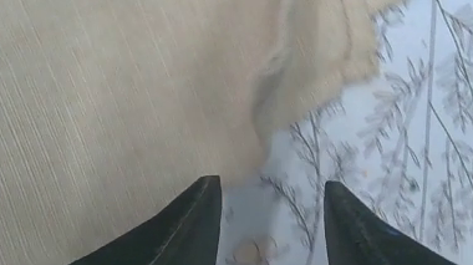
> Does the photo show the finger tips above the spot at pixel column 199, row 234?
Yes
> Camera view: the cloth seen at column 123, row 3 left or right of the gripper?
Left
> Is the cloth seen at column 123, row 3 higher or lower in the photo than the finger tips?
Higher
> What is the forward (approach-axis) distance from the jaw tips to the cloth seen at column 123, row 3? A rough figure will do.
52 mm
